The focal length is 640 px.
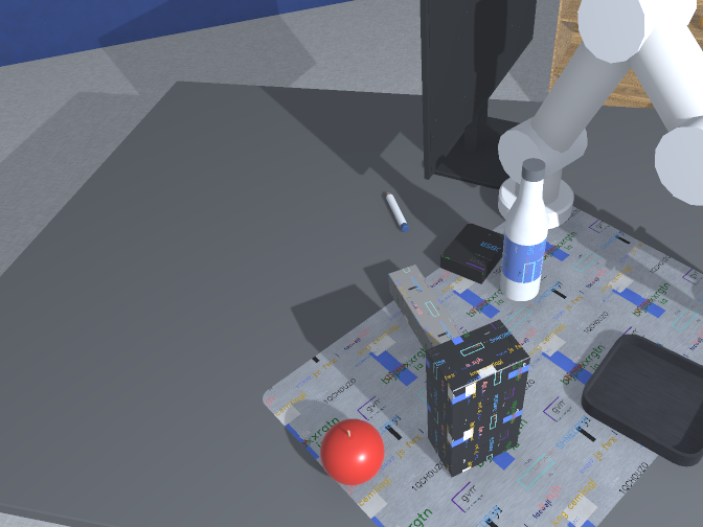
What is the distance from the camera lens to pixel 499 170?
118.5cm

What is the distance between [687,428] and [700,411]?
1.31 inches

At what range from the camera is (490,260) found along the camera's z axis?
3.243 ft

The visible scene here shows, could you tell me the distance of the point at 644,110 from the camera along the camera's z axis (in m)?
1.31

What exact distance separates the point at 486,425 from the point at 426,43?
0.50 m

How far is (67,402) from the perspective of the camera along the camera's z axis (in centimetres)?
91.3

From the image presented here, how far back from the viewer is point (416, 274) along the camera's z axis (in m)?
0.96

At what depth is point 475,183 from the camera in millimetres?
1175

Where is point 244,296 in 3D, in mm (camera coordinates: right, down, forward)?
(-169, 52, 1027)

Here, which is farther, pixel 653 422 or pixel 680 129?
pixel 653 422

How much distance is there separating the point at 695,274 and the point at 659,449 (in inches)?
13.31

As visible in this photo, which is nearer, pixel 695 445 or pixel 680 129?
pixel 680 129

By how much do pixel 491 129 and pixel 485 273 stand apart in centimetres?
42.3

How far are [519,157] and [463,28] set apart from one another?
215mm

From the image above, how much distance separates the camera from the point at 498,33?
3.664 ft

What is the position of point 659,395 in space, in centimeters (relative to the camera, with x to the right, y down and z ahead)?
(40.4, 17.4, 81.3)

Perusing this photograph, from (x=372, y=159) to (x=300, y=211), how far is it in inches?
7.90

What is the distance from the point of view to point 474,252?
3.299 ft

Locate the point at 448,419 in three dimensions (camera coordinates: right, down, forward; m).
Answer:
(0.106, 0.171, 0.694)

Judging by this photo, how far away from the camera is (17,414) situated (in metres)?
0.91
